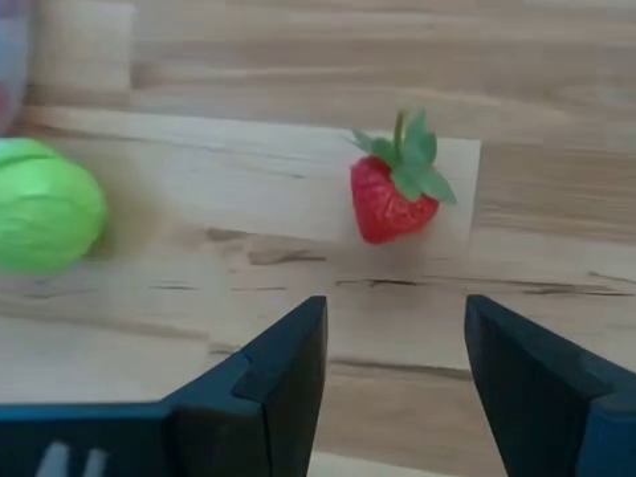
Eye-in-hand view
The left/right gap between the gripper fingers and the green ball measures 0.13 m to the left.
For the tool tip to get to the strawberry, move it 0.00 m to the left, 0.02 m up and 0.04 m forward.
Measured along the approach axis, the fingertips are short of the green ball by 0.05 m.
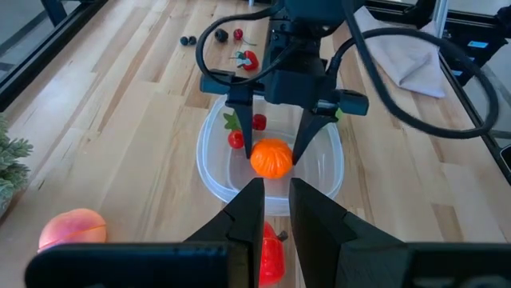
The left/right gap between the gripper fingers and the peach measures 0.19 m to the left.
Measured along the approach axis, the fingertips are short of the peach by 0.11 m.
